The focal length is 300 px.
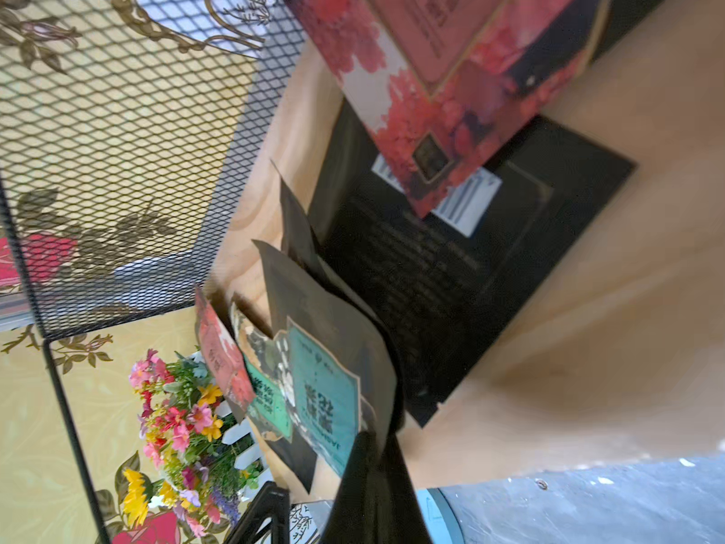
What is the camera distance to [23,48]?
0.955 feet

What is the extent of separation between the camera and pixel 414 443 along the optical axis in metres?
0.119

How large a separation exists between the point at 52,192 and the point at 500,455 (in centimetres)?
57.5

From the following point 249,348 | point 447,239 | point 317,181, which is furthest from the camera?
point 249,348

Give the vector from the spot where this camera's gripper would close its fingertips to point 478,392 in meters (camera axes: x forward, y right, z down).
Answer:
(0.000, 0.034, -0.016)

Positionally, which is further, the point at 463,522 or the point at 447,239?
the point at 463,522

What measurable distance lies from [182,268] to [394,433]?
2.417ft

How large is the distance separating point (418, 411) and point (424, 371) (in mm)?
18

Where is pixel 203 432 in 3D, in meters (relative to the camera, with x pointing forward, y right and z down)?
(0.397, -0.205, 0.193)

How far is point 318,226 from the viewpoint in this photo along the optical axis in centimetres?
12.2

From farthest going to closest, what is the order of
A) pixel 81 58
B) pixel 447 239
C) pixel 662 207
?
1. pixel 81 58
2. pixel 447 239
3. pixel 662 207

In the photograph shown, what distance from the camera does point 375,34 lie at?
0.276 ft

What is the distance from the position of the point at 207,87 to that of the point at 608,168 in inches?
18.74

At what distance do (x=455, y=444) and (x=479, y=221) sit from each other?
7.3cm

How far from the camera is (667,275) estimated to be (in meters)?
0.061

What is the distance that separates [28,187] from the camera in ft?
1.285

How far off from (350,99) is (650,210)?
0.079 meters

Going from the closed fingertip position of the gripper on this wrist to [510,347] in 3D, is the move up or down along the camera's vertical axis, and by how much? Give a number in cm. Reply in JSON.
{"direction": "up", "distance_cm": 3.1}

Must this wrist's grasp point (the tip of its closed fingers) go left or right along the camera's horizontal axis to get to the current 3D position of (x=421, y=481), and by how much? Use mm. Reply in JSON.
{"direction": "right", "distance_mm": 21}

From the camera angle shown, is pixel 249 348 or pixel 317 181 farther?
pixel 249 348

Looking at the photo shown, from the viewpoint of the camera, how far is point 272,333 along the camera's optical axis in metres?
0.167

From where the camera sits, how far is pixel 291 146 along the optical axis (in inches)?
5.06

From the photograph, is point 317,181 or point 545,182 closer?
point 545,182

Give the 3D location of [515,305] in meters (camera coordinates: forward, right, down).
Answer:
(0.081, 0.041, 0.008)

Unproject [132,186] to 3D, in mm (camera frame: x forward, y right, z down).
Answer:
(473, -349, -122)

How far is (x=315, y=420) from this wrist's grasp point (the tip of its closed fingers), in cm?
5.3

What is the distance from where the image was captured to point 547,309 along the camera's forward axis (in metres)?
0.077
